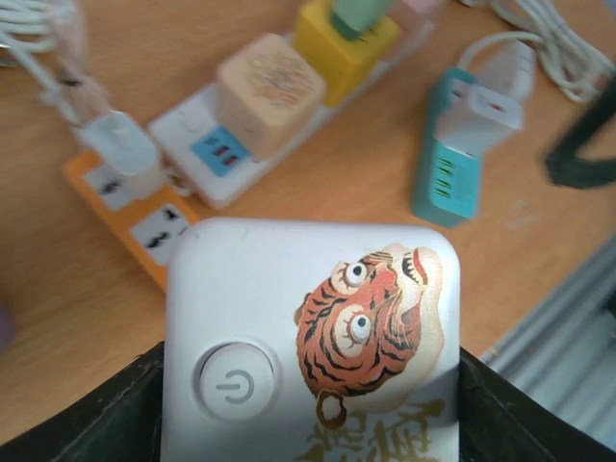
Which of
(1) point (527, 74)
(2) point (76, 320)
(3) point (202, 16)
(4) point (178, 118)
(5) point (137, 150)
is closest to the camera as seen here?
(5) point (137, 150)

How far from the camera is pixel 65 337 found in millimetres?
250

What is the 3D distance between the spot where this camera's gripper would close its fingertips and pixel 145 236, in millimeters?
193

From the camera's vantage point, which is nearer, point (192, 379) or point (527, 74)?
point (192, 379)

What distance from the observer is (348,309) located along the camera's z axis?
67 millimetres

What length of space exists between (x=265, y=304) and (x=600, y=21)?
0.687 meters

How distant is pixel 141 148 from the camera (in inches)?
8.91

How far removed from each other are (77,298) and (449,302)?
26.5 cm

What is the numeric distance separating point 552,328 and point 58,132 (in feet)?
1.526

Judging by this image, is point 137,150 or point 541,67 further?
point 541,67

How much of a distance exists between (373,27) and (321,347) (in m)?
0.280

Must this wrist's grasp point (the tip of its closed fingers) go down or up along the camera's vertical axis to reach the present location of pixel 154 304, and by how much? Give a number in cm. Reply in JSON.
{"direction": "down", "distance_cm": 2.1}

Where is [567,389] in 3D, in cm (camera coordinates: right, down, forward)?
(24.0, 14.8, 34.2)

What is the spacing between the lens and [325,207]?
12.95 inches

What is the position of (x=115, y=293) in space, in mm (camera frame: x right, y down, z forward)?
(-134, 46, 266)

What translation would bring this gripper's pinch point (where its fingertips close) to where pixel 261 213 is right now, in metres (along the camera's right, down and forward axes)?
(-0.037, -0.046, 0.216)

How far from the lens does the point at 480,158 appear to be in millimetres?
351

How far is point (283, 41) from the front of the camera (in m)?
0.255

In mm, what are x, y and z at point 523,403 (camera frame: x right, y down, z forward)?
(36, 29, 62)

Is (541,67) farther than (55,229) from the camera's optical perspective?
Yes

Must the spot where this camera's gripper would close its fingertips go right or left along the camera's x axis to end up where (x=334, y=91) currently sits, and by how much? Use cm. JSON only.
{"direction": "right", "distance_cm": 2.3}

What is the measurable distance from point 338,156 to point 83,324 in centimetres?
24.3

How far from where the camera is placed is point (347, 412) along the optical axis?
0.067 meters

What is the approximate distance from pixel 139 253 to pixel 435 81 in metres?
0.345

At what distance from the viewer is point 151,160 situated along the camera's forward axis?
0.226 metres

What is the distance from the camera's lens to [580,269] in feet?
1.272

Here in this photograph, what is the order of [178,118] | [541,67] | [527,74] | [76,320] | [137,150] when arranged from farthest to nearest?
1. [541,67]
2. [527,74]
3. [178,118]
4. [76,320]
5. [137,150]
